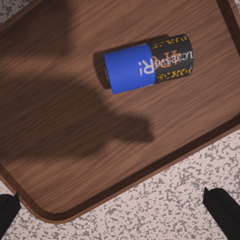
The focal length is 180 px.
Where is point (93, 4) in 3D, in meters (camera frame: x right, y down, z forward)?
(-0.018, -0.076, 0.115)

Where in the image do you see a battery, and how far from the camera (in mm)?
(149,63), 102 mm

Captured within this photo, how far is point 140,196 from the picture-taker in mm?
158

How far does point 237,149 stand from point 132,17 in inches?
5.21

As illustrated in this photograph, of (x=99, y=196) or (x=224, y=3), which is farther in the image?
(x=99, y=196)

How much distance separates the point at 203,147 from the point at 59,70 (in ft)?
0.40

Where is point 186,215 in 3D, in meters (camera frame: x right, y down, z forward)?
(0.061, 0.088, 0.166)

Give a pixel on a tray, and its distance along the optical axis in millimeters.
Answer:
(71,111), 132 millimeters

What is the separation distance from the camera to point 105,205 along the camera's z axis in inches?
6.23

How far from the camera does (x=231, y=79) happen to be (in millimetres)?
133

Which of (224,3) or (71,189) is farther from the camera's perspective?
(71,189)

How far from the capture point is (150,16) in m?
0.12

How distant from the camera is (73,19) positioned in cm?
11.6

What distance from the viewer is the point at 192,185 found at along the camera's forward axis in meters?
0.16

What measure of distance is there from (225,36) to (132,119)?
0.280 ft

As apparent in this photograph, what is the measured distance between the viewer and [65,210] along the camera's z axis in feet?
0.50

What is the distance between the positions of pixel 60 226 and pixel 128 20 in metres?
0.18

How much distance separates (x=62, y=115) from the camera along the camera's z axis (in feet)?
0.43
